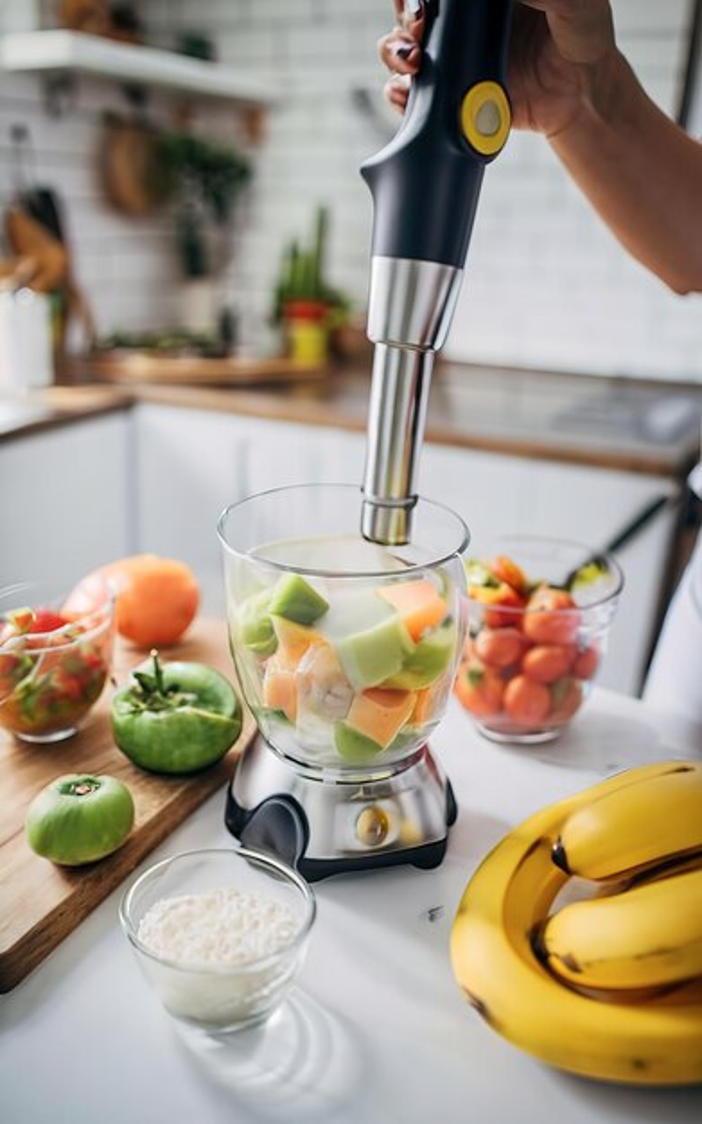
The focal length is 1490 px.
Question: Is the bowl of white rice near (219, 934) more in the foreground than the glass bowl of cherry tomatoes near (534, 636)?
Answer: yes

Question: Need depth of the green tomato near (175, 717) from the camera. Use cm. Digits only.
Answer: 84.9

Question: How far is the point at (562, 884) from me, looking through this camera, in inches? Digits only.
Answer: 30.8

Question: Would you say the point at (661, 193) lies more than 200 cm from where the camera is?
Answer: no

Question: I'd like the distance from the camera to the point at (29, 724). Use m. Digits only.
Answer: 0.870

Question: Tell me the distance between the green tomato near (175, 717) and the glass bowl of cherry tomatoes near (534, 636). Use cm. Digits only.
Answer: 22.4

